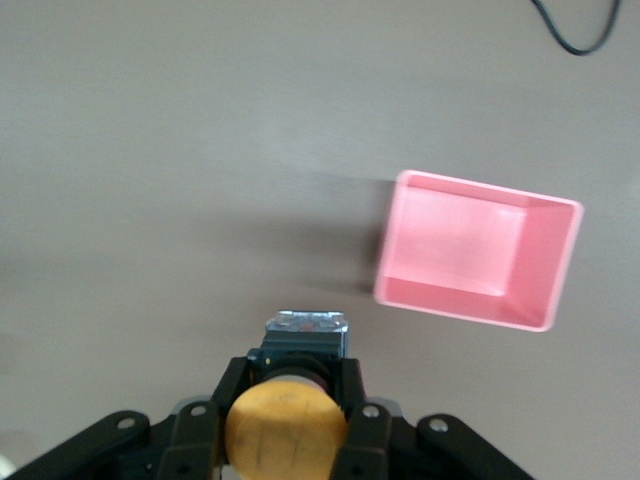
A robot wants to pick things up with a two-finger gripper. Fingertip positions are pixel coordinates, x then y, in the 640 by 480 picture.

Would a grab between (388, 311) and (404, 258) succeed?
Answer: No

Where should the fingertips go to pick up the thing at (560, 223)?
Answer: [[468, 288], [476, 327]]

